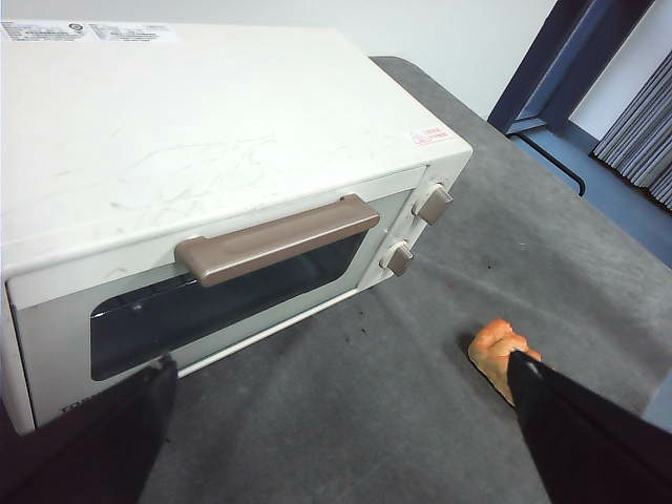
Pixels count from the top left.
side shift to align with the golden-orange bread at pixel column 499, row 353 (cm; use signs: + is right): 16.0
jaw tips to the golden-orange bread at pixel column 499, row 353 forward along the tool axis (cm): 32.4
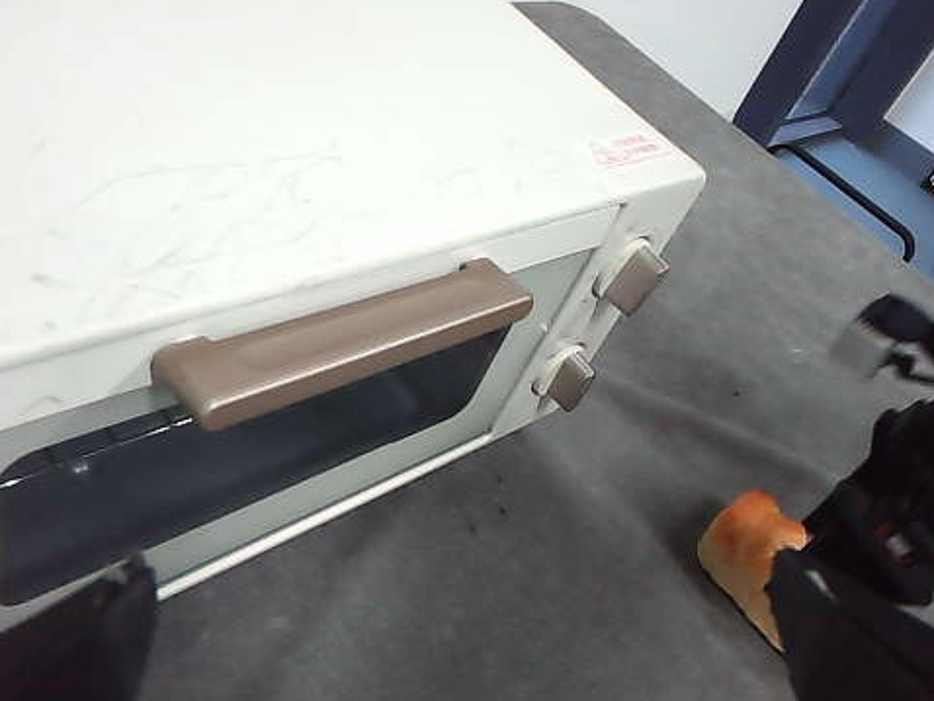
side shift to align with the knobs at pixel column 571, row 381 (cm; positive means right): 5.5
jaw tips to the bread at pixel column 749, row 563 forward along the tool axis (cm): 31.9
